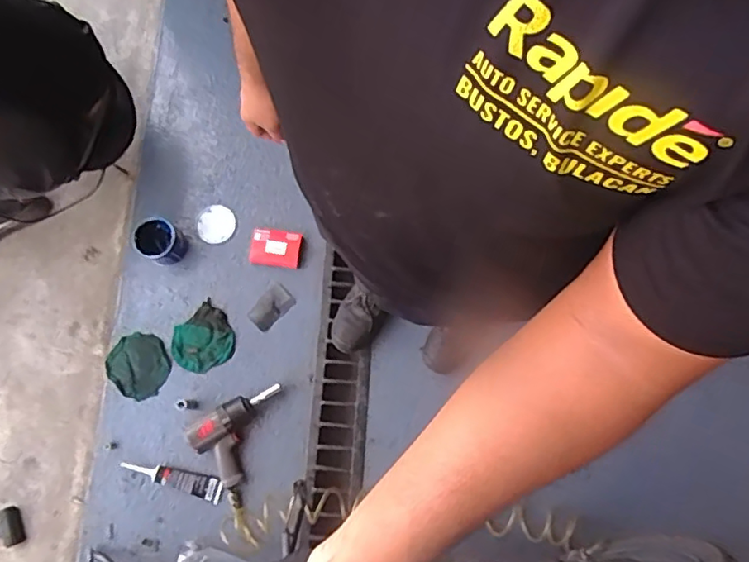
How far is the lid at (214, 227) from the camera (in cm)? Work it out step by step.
Edges: (196, 224), (236, 224)
Real size across the line of sight: about 10.7 cm
Size in pixels = 236 - 196 = 40 px
Focal length: about 580 px
Distance = focal length * real size / size in pixels = 580 * 10.7 / 40 = 155.2 cm
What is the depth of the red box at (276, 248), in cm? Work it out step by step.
Edges: (249, 244), (301, 251)
Real size across the line of sight: about 13.4 cm
Size in pixels = sqrt((301 - 249)^2 + (251 - 244)^2) = 52 px
Distance = focal length * real size / size in pixels = 580 * 13.4 / 52 = 149.5 cm
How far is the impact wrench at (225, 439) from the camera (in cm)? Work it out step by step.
Edges: (197, 453), (281, 384)
Real size across the line of sight: about 25.9 cm
Size in pixels = sqrt((281 - 197)^2 + (453 - 384)^2) = 109 px
Distance = focal length * real size / size in pixels = 580 * 25.9 / 109 = 137.8 cm
